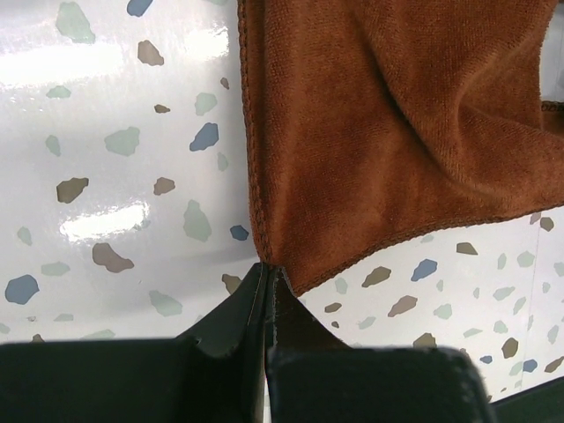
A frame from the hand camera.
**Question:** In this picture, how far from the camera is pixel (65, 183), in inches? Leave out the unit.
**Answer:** 5.8

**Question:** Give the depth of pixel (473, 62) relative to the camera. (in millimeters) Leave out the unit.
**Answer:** 149

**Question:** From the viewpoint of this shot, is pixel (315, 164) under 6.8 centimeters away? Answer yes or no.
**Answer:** no

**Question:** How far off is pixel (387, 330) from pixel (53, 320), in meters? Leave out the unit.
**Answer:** 0.186

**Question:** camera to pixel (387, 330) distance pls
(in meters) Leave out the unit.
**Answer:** 0.217

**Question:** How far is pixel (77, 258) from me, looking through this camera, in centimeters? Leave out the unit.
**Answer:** 15.8

